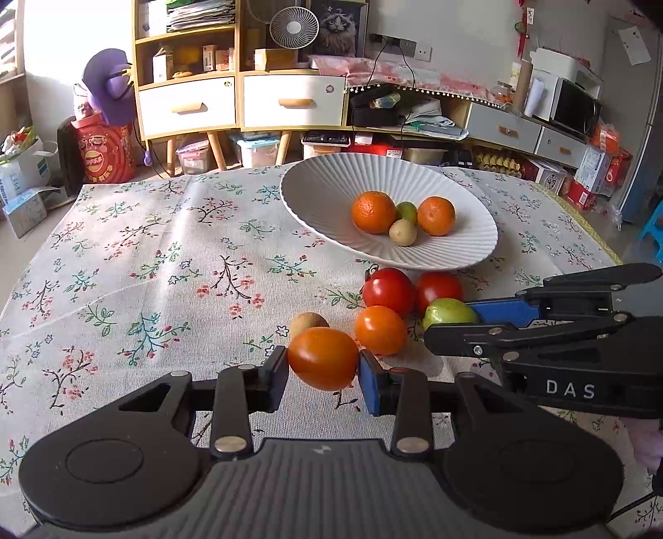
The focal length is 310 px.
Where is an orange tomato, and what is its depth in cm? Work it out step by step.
Location: (323, 356)
Opposite edges: (314, 386), (331, 328)
Span in pixels = √((331 − 314)² + (386 − 328)²) = 60 px
Physical span ≈ 2.8 cm
Depth = focal length × physical span / span in pixels = 310 × 2.8 / 60 = 14.5 cm
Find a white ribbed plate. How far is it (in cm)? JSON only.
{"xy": [321, 188], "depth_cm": 29.7}
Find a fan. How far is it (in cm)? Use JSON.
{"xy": [293, 28], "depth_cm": 83.4}
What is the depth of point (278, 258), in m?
0.26
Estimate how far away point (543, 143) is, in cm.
113.0
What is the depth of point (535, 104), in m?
1.01
